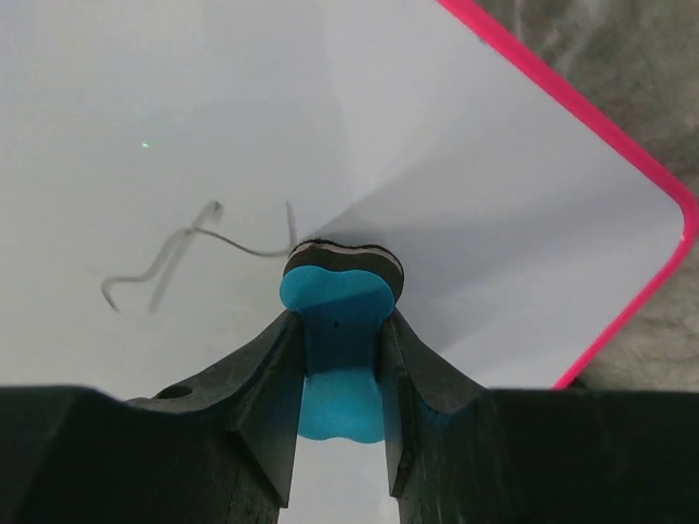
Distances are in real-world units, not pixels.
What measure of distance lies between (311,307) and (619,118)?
146 mm

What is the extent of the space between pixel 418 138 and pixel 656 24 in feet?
0.337

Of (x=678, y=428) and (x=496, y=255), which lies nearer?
(x=678, y=428)

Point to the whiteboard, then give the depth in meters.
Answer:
(220, 98), 0.129 meters

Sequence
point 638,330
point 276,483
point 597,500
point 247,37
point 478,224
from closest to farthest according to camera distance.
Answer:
point 597,500
point 276,483
point 247,37
point 478,224
point 638,330

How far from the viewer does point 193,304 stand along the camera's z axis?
158 mm

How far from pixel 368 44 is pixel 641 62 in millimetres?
112

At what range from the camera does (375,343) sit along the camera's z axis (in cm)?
13.2

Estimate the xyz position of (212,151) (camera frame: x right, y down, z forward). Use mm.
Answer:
(-47, -35, 136)

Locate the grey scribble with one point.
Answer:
[180, 246]

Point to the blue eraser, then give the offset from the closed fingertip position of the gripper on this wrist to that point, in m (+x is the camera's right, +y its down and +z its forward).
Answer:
[340, 293], offset (0.000, -0.009, -0.029)

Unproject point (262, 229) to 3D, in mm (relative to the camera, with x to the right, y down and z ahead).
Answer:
(-31, -10, 139)

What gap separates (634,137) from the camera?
0.170 m

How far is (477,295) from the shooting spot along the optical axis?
0.165 metres

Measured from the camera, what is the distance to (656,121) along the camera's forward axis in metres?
0.164

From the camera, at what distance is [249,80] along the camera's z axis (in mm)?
127

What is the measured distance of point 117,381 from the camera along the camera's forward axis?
177 mm

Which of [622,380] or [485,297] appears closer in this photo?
[485,297]

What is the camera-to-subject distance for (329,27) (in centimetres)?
11.9

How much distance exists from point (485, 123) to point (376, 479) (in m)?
0.171
